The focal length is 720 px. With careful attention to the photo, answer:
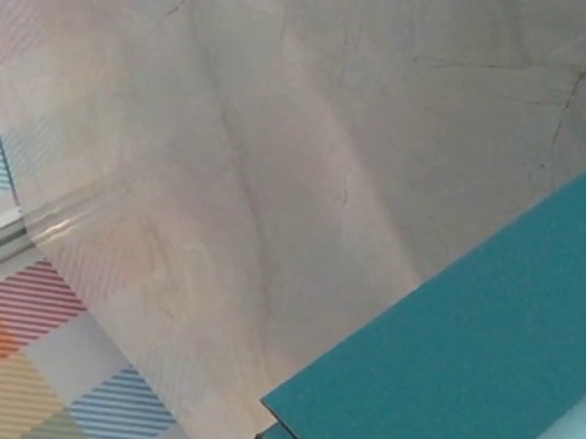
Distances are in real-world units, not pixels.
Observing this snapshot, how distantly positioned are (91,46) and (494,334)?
0.368 m

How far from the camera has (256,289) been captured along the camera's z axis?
408 millimetres

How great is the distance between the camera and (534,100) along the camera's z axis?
0.196 m

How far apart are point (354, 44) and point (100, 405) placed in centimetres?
65.8

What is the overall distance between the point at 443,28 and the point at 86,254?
1.725ft

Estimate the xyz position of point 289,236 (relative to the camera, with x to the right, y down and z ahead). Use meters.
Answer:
(-0.001, 0.009, 0.347)

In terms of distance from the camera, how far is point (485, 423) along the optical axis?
0.295 ft

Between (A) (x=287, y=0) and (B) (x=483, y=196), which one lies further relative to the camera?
(A) (x=287, y=0)

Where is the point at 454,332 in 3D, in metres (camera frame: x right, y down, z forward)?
(0.023, 0.016, 0.100)

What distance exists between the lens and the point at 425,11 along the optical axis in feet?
0.700

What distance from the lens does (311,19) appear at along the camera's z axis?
25.7 cm

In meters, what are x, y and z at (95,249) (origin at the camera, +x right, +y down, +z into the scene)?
(-0.172, 0.028, 0.642)

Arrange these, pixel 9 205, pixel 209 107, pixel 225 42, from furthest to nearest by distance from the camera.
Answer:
pixel 9 205, pixel 209 107, pixel 225 42

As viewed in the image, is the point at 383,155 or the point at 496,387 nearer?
the point at 496,387

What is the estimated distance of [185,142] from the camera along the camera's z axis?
386 millimetres

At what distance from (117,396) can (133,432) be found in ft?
0.154

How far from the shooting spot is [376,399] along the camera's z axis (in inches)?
3.65

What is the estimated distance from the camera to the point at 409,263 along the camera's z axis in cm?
28.0

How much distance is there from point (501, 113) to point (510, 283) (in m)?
0.113

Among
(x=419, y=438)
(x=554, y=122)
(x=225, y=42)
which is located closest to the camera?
(x=419, y=438)

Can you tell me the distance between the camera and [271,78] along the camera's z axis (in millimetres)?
294

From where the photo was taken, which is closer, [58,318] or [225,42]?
[225,42]

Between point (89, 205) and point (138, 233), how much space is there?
8.0cm
